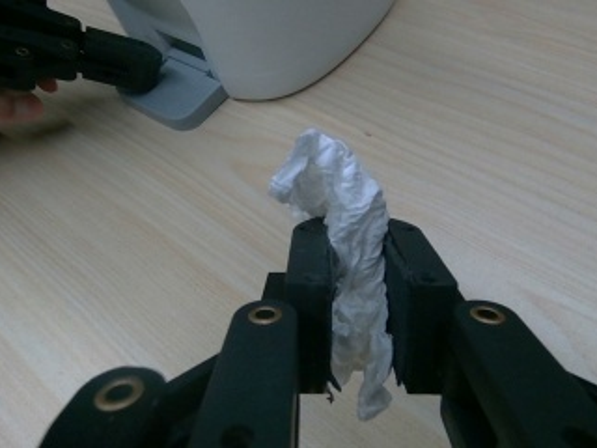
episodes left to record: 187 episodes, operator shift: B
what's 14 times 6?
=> 14 times 6 is 84.
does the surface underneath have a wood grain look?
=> Yes, it has a light wood grain.
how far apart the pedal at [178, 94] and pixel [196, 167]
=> Around 5.2 centimeters.
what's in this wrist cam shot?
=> A black gripper holds a piece of white tissue-like material, with another black gripper at the grey pedal of a pale container in the background.
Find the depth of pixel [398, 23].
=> It's about 27.1 centimeters away.
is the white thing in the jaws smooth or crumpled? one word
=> Crumpled
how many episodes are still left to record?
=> 187 episodes
